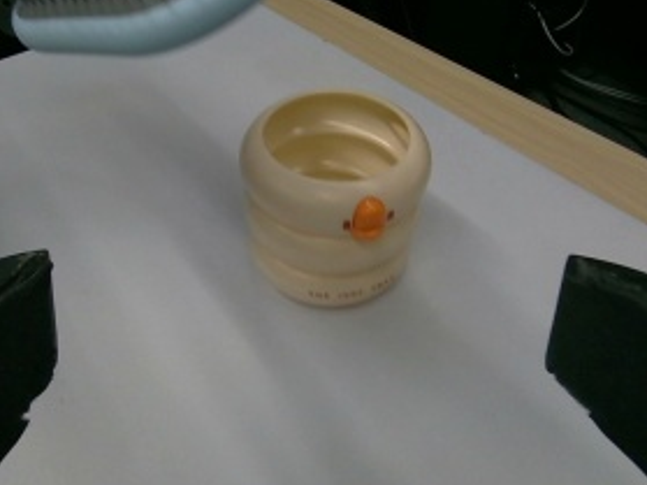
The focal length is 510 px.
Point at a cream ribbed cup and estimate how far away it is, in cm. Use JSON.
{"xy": [335, 198], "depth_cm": 24.2}
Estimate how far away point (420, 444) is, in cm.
25.2
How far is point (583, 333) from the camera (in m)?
0.08
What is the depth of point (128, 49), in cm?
14.0
